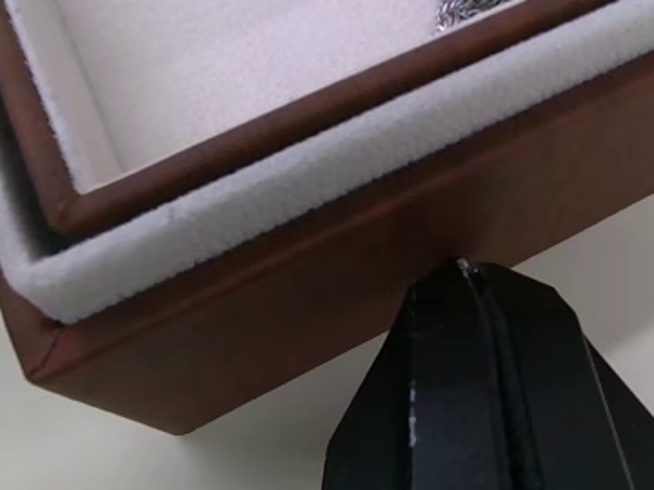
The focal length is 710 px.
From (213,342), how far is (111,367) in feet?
0.036

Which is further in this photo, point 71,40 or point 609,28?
point 71,40

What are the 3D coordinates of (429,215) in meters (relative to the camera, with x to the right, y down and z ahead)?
(0.011, -0.003, 0.077)

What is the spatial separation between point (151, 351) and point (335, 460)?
0.077 ft

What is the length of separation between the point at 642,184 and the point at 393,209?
0.058 metres

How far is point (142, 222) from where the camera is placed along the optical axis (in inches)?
2.63

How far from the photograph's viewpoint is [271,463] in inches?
4.45

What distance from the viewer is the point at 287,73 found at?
0.412ft

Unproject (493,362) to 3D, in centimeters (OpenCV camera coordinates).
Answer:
(1.6, 1.1, 6.8)

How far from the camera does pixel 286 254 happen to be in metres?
0.072

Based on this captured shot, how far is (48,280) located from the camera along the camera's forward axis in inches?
2.64

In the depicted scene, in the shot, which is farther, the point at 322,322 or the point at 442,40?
the point at 322,322

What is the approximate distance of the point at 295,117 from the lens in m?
0.066

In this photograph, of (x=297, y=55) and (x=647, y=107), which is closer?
(x=647, y=107)

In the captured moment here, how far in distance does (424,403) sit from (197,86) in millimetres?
82

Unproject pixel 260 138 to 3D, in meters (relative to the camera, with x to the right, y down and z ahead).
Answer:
(-0.006, -0.010, 0.067)

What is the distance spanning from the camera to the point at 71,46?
0.122m

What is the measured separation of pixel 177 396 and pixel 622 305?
72 mm

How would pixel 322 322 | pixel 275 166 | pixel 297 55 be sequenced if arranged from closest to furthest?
pixel 275 166, pixel 322 322, pixel 297 55

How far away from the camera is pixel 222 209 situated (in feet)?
0.216

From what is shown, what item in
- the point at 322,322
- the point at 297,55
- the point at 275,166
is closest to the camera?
the point at 275,166

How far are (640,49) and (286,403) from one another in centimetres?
7.5

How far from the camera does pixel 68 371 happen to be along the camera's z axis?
0.074 m
